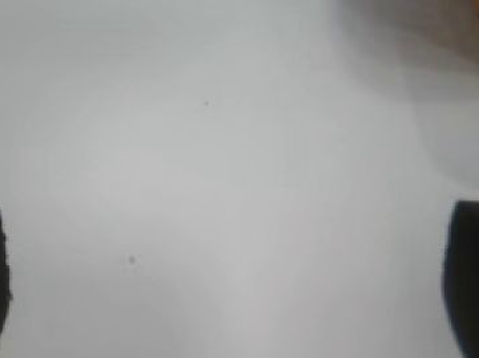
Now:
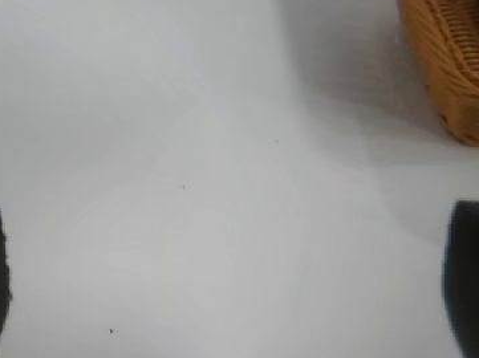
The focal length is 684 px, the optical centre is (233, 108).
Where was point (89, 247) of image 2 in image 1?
[107, 171]
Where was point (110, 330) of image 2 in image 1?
[127, 260]
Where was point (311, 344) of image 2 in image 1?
[333, 285]
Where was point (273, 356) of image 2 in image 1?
[294, 295]
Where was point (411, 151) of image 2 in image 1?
[455, 84]
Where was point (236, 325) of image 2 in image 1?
[257, 261]
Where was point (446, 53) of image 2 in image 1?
out of view
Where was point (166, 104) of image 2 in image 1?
[192, 19]
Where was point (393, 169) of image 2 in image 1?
[433, 103]
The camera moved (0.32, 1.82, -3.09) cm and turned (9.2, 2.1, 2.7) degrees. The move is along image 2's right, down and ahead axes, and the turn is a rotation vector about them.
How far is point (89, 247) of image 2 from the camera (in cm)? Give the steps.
In image 1: (107, 171)
Lens distortion: small
With the camera's turn undone = (107, 171) rotated by (-9.2, -2.1, -2.7) degrees = (83, 292)
Parallax in y = 292 − 247 = 45 px
Pixels from centre = 292 − 108 = 184 px
Depth = (focal length × move down − pixels from centre × move ahead) / parallax = (684 × 1.82 − 184 × (-3.09)) / 45 = (1244.88 − (-568.56)) / 45 = 1813.44 / 45 = 40.3 cm
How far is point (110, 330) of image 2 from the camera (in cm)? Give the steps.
In image 1: (127, 260)
Lens distortion: small
With the camera's turn undone = (127, 260) rotated by (-9.2, -2.1, -2.7) degrees = (105, 388)
Parallax in y = 388 − 330 = 58 px
Pixels from centre = 388 − 108 = 280 px
Depth = (focal length × move down − pixels from centre × move ahead) / parallax = (684 × 1.82 − 280 × (-3.09)) / 58 = (1244.88 − (-865.2)) / 58 = 2110.08 / 58 = 36.4 cm
